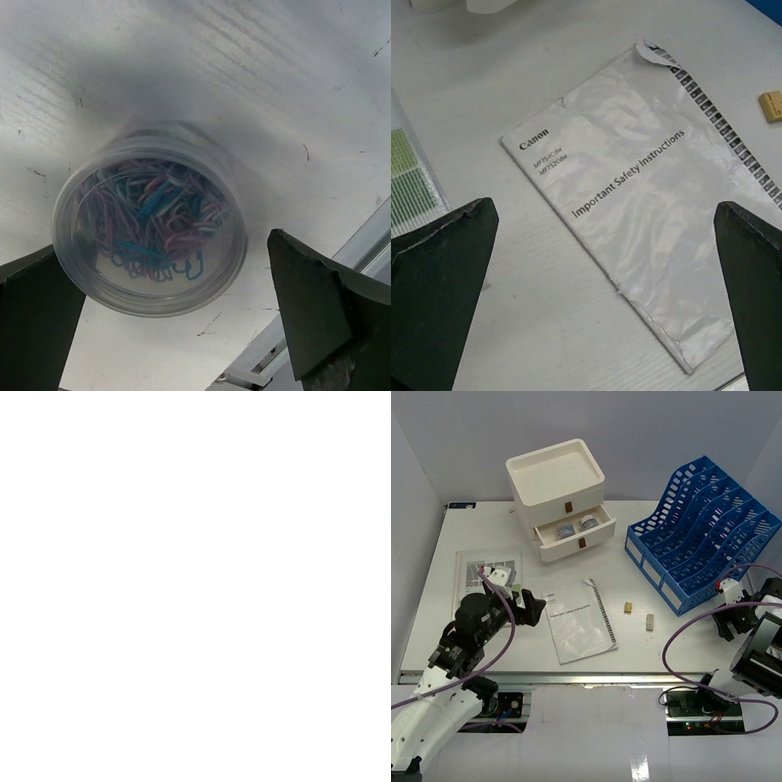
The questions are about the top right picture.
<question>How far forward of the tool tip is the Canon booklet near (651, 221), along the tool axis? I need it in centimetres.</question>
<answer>10.8 centimetres</answer>
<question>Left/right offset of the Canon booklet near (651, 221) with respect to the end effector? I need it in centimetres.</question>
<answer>right: 3.5 centimetres</answer>
